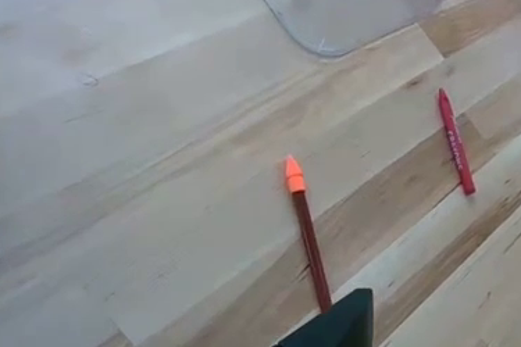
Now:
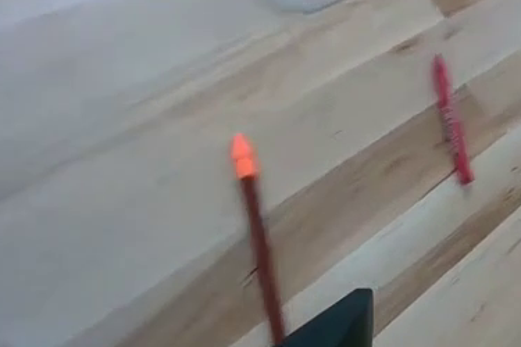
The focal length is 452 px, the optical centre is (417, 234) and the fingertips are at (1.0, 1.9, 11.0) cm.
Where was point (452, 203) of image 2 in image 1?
[459, 210]
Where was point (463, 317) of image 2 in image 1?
[472, 304]
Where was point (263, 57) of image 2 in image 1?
[304, 93]
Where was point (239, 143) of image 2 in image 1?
[291, 163]
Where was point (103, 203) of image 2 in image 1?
[186, 215]
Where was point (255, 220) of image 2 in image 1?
[305, 226]
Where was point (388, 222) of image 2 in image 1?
[409, 227]
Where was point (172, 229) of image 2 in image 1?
[241, 235]
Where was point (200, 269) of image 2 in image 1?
[265, 267]
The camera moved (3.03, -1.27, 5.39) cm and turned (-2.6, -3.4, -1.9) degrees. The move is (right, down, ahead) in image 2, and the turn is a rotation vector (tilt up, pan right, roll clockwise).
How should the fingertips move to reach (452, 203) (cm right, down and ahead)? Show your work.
Same point in image 1: (459, 210)
Lens distortion: small
With the camera's turn undone = (459, 210) rotated by (2.6, 3.4, 1.9) degrees = (488, 191)
Disparity in x = 488 − 452 = 36 px
Pixels from centre = 488 − 417 = 71 px
Depth = (focal length × move right − pixels from centre × move ahead) ÷ disparity = (452 × 3.03 − 71 × 5.39) ÷ 36 = (1369.56 − 382.69) ÷ 36 = 986.87 ÷ 36 = 27.4 cm
Right of the camera = (x − centre x) × depth ÷ focal length = (452 − 417) × 27.4 ÷ 452 = 2.1 cm
Down from the camera = (y − centre y) × depth ÷ focal length = (203 − 234) × 27.4 ÷ 452 = -1.9 cm
Offset = (right, down, depth) − fingertips = (2.1, -1.9, 27.4) − (1.0, 1.9, 11.0) = (1.1, -3.8, 16.4) cm
Would closing now pinch that exact spot? no
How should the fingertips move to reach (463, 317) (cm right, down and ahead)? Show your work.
Same point in image 1: (472, 304)
Lens distortion: small
With the camera's turn undone = (472, 304) rotated by (2.6, 3.4, 1.9) degrees = (497, 286)
Disparity in x = 497 − 463 = 34 px
Pixels from centre = 497 − 417 = 80 px
Depth = (focal length × move right − pixels from centre × move ahead) ÷ disparity = (452 × 3.03 − 80 × 5.39) ÷ 34 = (1369.56 − 431.2) ÷ 34 = 938.36 ÷ 34 = 27.6 cm
Right of the camera = (x − centre x) × depth ÷ focal length = (463 − 417) × 27.6 ÷ 452 = 2.8 cm
Down from the camera = (y − centre y) × depth ÷ focal length = (317 − 234) × 27.6 ÷ 452 = 5.1 cm
Offset = (right, down, depth) − fingertips = (2.8, 5.1, 27.6) − (1.0, 1.9, 11.0) = (1.8, 3.2, 16.6) cm
Would closing now pinch that exact spot? no
